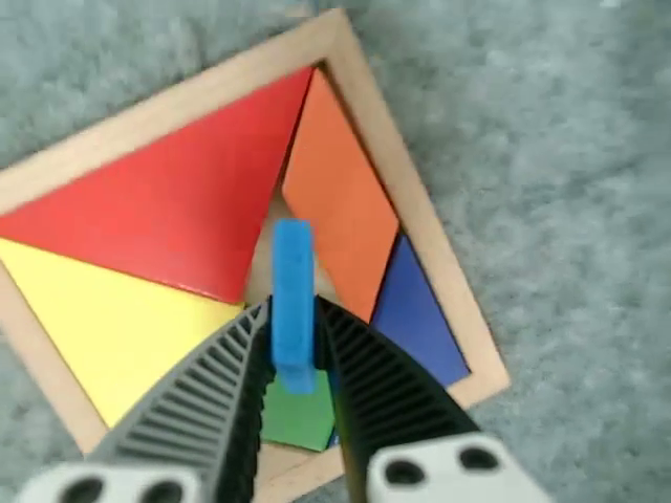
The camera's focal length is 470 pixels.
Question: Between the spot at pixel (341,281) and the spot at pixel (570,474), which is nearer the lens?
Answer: spot at pixel (341,281)

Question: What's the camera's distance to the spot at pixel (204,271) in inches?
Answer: 5

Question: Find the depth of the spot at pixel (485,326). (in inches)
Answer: 6

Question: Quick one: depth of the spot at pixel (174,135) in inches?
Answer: 5

